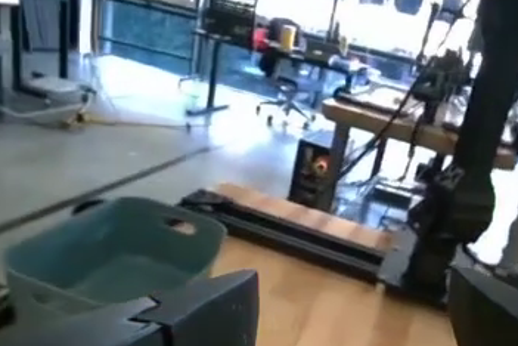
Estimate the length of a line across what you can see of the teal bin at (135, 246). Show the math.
Physical size ≈ 22.3 cm
Opposite edges: (8, 281), (219, 223)
Size in pixels = sqrt((219 - 8)^2 + (281 - 223)^2) = 219 px
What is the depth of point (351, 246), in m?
0.717
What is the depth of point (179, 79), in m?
4.975
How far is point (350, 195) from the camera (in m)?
2.831
